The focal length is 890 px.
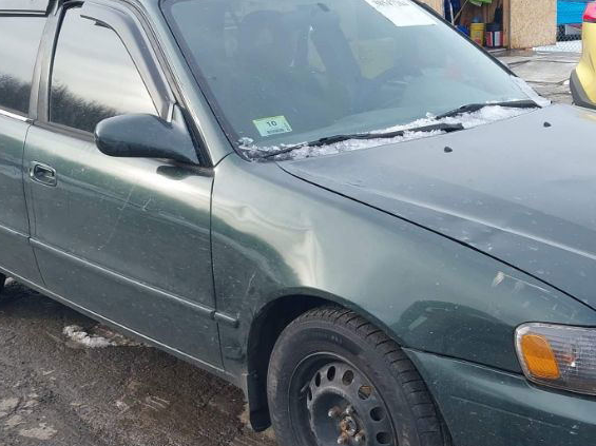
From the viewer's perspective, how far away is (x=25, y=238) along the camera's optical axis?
386cm

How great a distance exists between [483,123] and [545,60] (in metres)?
10.4

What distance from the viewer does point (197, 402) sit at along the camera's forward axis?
3.69 meters

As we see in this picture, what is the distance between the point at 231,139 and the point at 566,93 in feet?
24.7

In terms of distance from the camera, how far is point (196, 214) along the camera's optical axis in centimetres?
297

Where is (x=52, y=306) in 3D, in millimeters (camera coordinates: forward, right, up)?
(4884, -1293, -443)

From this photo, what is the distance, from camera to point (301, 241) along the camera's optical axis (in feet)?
8.67

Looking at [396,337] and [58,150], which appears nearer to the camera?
[396,337]

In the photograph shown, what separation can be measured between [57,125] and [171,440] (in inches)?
51.5

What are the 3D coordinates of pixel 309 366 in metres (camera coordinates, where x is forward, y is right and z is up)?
(2.72, 0.04, -0.44)

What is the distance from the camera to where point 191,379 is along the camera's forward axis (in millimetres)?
3890

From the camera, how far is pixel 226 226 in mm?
2863

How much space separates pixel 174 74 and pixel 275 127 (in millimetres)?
393

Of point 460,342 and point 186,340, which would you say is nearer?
point 460,342

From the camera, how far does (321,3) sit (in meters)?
3.65

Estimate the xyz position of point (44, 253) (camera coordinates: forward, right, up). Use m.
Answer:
(3.77, -1.03, -0.13)

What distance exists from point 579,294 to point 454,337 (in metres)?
0.34

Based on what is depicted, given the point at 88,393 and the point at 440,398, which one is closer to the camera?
the point at 440,398

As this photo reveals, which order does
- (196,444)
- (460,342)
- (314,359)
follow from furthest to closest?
(196,444)
(314,359)
(460,342)

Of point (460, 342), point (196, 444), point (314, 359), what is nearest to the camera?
point (460, 342)

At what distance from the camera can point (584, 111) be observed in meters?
3.64

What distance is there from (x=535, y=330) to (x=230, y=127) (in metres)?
1.31

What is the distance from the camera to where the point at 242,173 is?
286cm
